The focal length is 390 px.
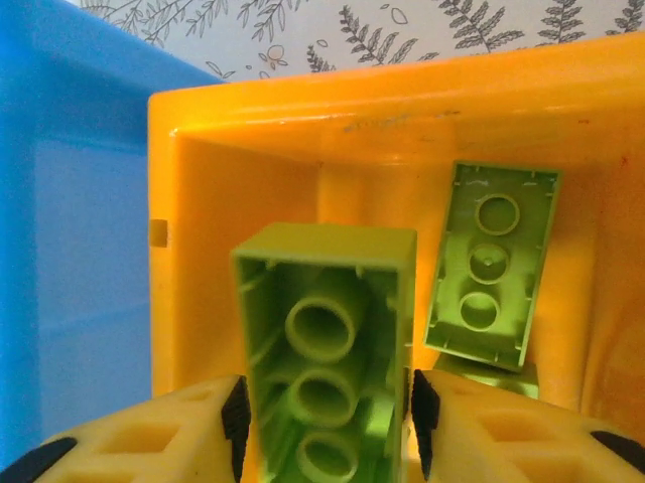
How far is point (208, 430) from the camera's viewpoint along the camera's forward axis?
0.219 feet

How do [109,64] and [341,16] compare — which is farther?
[341,16]

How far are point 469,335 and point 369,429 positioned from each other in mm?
56

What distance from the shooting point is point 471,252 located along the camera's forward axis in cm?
12.7

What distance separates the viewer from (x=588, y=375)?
12.1 cm

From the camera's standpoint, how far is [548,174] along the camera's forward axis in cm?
11.6

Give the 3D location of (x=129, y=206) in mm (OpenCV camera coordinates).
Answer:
(-51, -9, 102)

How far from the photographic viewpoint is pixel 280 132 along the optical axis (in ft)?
0.29

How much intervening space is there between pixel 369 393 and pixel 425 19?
13.0cm

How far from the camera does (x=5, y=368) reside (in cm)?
7.6

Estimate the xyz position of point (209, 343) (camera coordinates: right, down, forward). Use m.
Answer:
(-0.032, 0.028, 0.107)

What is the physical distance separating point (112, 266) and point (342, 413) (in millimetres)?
65

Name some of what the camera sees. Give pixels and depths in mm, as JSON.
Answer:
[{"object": "lime green lego", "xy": [328, 332], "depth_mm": 85}, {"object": "orange-yellow bin", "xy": [222, 191], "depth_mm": 108}]

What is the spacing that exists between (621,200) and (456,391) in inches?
2.72

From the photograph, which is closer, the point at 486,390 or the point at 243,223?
the point at 486,390

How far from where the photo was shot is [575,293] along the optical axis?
0.408ft

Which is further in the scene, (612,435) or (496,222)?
(496,222)

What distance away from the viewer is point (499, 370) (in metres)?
0.12
